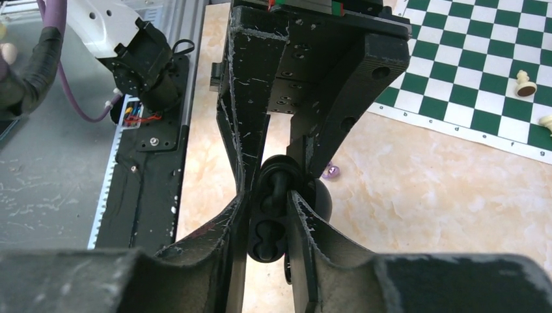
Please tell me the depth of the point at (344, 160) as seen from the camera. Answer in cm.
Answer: That's 41.8 centimetres.
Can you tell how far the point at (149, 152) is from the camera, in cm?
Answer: It's roughly 46.1 centimetres from the lens.
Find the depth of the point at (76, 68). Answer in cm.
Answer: 56.2 centimetres, roughly.
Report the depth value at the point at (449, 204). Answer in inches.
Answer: The point at (449, 204) sits about 14.7 inches away.
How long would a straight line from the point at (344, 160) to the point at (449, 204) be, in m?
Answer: roughly 0.150 metres
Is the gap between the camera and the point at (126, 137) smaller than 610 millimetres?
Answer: Yep.
